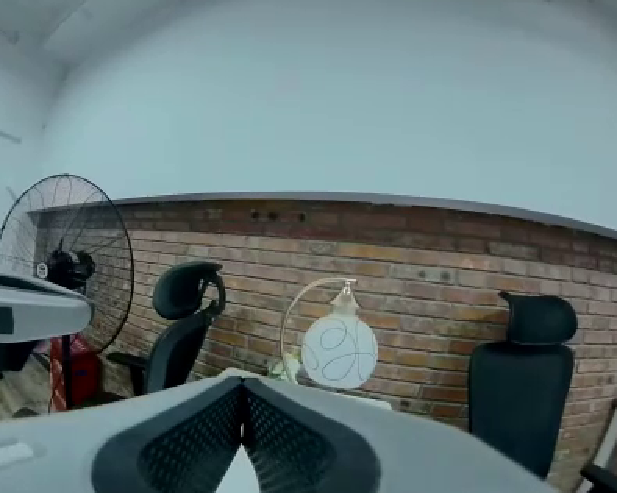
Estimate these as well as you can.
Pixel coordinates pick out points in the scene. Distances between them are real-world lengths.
point-to-point distance point column 230, row 180–point column 106, row 152 = 36.5 inches
point column 230, row 180 z-depth = 33.2 inches
nearer to lens (point column 372, row 241 / point column 372, row 354) = Point column 372, row 354
camera range to point column 136, row 130 = 38.8 inches
